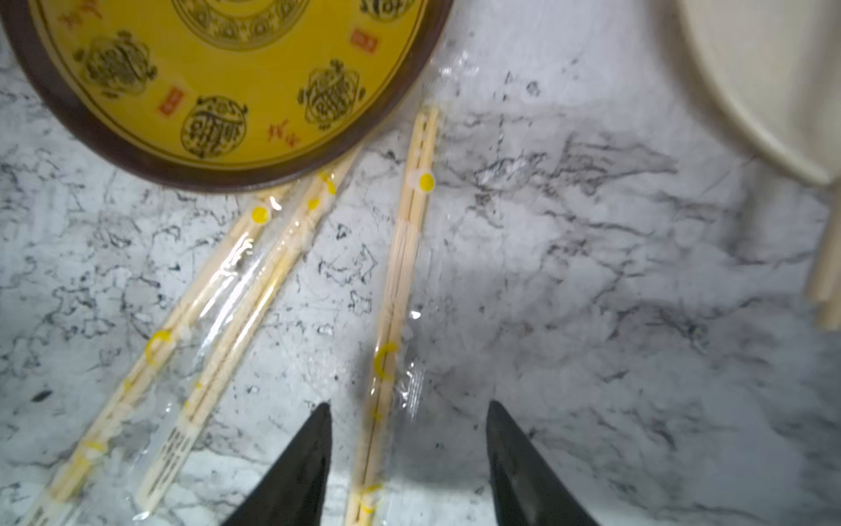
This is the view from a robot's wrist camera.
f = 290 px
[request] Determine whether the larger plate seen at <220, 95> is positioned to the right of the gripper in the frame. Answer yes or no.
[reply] No
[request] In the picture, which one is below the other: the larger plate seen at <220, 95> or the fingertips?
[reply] The fingertips
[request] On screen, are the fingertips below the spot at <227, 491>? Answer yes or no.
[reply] No
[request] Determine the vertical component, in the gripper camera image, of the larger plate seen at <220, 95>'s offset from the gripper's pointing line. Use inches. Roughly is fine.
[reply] Up by 3 inches
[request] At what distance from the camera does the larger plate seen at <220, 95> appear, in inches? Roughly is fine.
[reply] 4 inches
